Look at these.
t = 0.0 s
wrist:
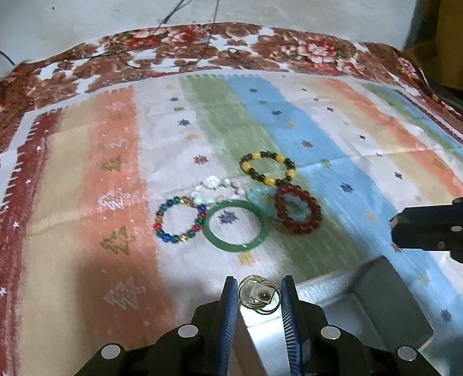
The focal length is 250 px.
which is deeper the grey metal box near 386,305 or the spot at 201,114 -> The spot at 201,114 is more distant.
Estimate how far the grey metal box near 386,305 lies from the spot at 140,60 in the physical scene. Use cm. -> Roughly 86.3 centimetres.
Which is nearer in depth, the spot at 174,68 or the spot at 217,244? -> That would be the spot at 217,244.
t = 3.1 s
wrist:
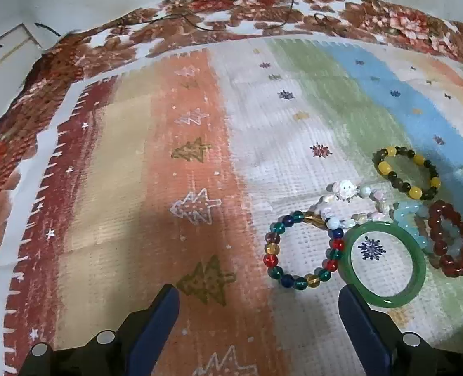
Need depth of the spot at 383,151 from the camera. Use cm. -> 24.4 centimetres from the camera.
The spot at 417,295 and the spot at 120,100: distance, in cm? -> I'd say 46.4 centimetres.
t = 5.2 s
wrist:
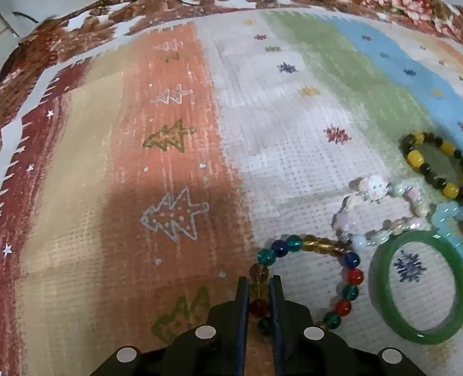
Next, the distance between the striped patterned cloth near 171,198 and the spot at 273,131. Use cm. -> Around 9.3 centimetres.
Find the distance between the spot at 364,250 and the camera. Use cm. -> The depth is 13.2 centimetres.
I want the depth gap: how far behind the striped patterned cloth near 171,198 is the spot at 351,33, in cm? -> Just about 18.3 centimetres.
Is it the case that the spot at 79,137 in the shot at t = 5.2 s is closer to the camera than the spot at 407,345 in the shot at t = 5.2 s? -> No
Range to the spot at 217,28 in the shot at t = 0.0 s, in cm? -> Roughly 88.0 centimetres from the viewpoint.
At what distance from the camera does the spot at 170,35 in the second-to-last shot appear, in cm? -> It's roughly 56.0 centimetres from the lens.
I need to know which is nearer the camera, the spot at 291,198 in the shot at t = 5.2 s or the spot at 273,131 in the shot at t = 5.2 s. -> It's the spot at 291,198 in the shot at t = 5.2 s.
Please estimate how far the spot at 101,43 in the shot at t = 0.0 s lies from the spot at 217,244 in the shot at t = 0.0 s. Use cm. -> Approximately 95.2 centimetres.
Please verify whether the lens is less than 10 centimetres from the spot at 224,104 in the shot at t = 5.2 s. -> No
